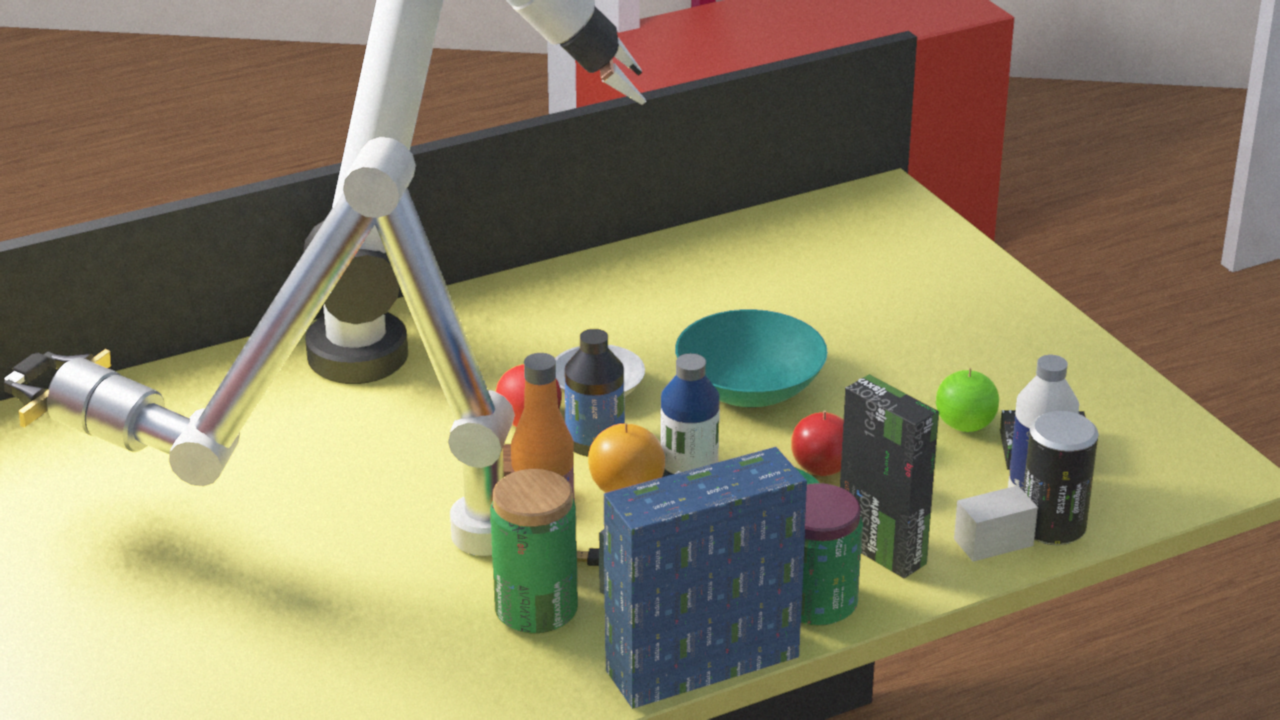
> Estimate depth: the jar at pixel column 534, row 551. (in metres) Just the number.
2.20
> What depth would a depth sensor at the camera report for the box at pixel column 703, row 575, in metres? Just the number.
2.12
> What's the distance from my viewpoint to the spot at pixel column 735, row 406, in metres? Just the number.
2.58
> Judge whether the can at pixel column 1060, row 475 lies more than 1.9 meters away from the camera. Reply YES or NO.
YES
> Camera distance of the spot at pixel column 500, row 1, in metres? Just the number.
5.29
